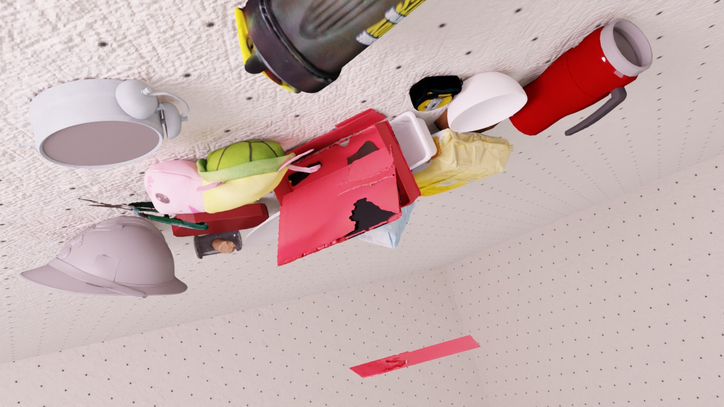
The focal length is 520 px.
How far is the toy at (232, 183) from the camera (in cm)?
71.6
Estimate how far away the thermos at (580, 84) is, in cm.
74.1
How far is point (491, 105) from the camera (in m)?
0.720
